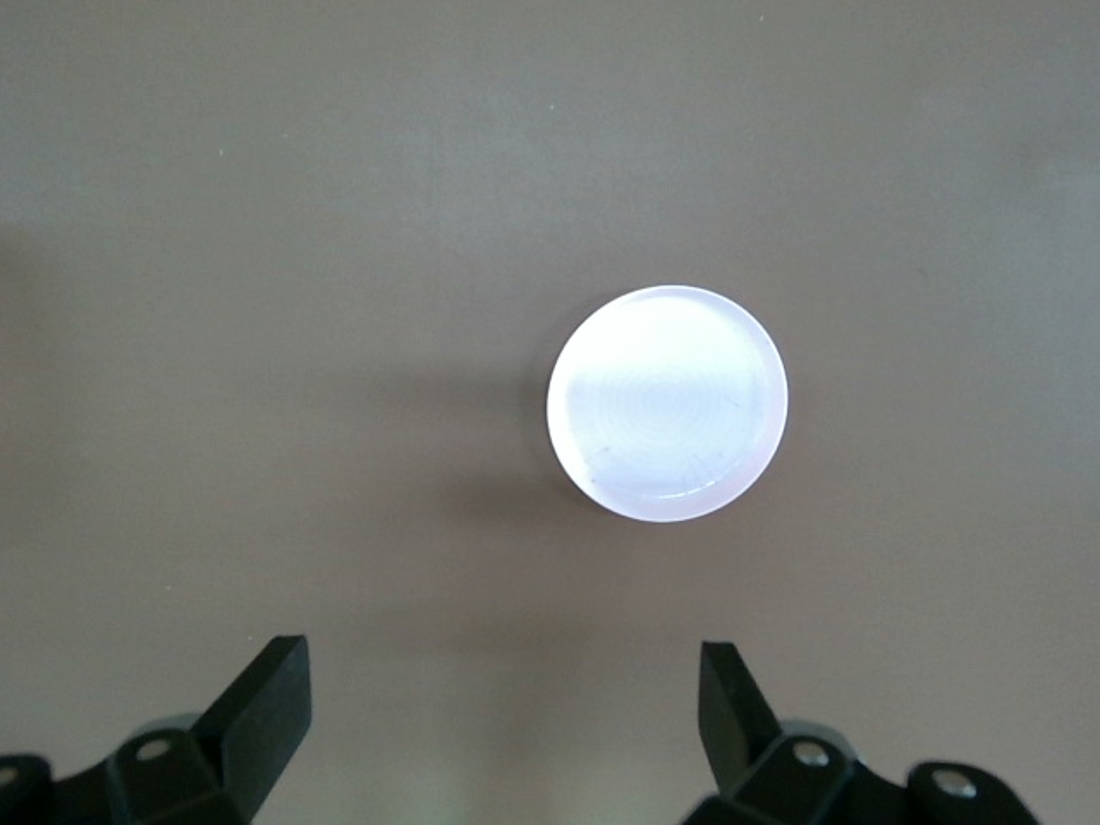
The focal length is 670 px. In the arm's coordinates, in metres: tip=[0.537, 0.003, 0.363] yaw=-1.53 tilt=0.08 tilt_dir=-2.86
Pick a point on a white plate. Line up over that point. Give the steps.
White plate: pixel (669, 404)
Where the gripper would land: (526, 403)
Offset right in the image: about 0.111 m
Offset up in the image: about -0.003 m
Image right, in the arm's axes = (cos(yaw), sin(yaw)) = (cos(-1.53), sin(-1.53)) = (0.041, -0.999)
Image up, in the arm's axes = (-sin(yaw), cos(yaw)) = (0.999, 0.041)
Move = offset right * image right + offset up * image up = 0.111 * (0.041, -0.999) + (-0.003) * (0.999, 0.041) = (0.002, -0.111) m
New position = tip + move = (0.537, 0.003) + (0.002, -0.111) = (0.539, -0.108) m
Length of the move = sqrt(0.002^2 + (-0.111)^2) = 0.111 m
Lined up before the move (within 0.02 m)? 0.111 >= 0.02, so no
